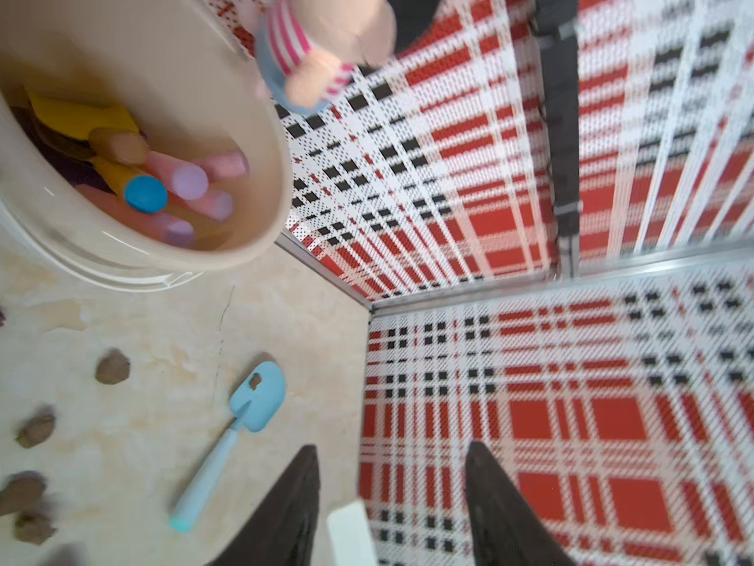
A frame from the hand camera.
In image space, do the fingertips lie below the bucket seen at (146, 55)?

Yes.

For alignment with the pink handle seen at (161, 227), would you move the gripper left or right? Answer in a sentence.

The side of the gripper that the pink handle seen at (161, 227) is on is the left.

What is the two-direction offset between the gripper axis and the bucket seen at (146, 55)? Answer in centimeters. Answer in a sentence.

In the gripper's own frame, pointing the fingers straight at the bucket seen at (146, 55) calls for a shift of 20.8 cm to the left and 12.5 cm up.

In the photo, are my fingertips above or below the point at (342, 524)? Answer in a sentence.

In the photo, the fingertips are above the point at (342, 524).

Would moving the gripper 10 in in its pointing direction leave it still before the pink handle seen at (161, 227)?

no

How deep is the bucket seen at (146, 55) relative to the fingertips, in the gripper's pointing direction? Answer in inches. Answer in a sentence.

The axial distance from the jaws to the bucket seen at (146, 55) is 10.2 in.

